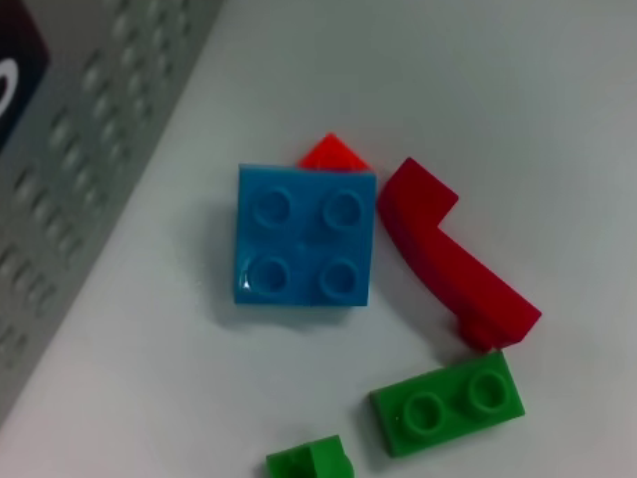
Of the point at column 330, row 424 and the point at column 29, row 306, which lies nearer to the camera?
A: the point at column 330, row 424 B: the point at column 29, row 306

B

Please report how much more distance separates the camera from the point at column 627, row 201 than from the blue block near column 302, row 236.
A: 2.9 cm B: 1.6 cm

A

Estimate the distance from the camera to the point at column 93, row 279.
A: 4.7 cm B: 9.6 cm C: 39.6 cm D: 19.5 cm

D

